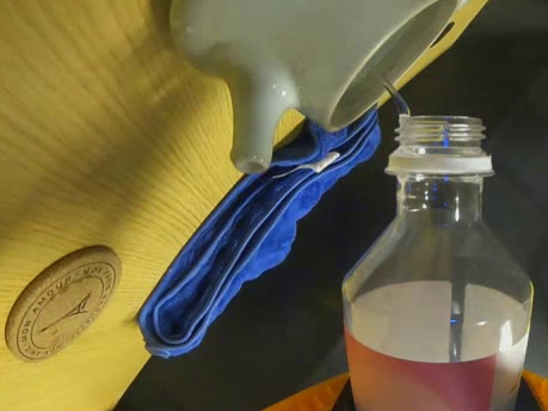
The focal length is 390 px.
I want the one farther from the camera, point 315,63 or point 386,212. point 386,212
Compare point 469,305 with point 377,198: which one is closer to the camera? point 469,305
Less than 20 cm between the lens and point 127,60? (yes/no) yes
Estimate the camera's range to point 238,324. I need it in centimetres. 50.0 cm
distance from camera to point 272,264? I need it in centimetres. 43.8 cm
